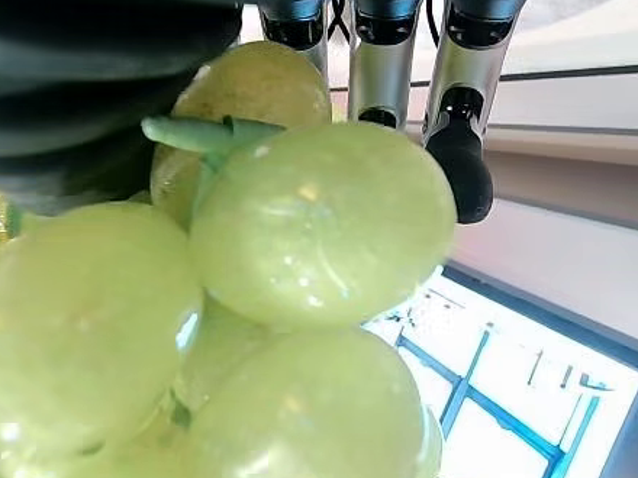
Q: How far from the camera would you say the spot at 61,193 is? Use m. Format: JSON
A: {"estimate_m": 0.073}
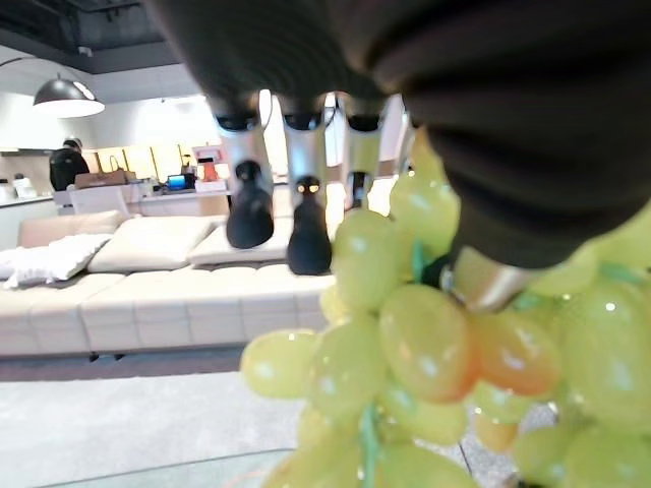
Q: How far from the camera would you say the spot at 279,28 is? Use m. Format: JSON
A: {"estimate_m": 0.067}
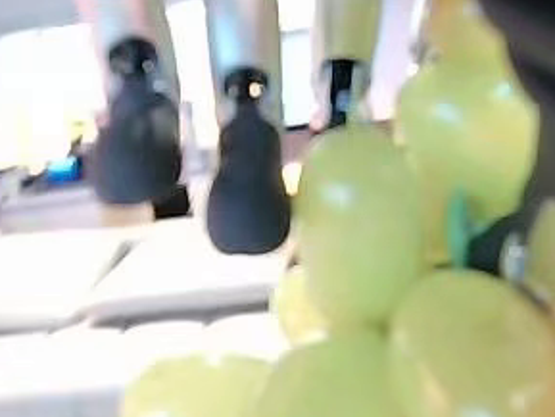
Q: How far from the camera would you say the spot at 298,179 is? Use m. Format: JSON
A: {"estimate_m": 0.112}
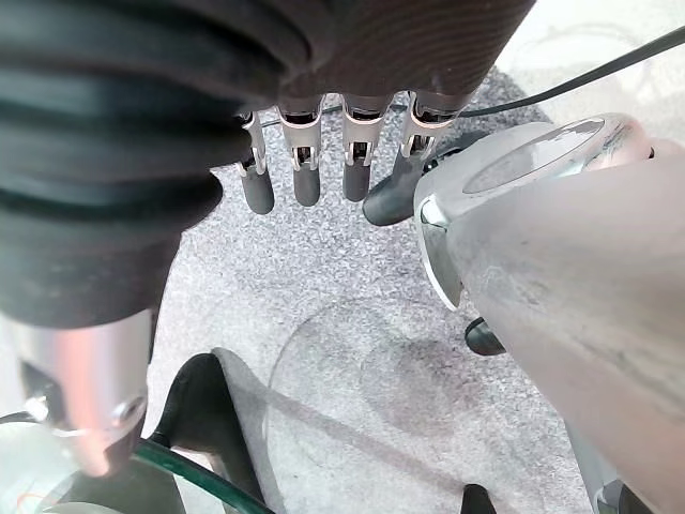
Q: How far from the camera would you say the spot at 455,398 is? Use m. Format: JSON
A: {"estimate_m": 0.630}
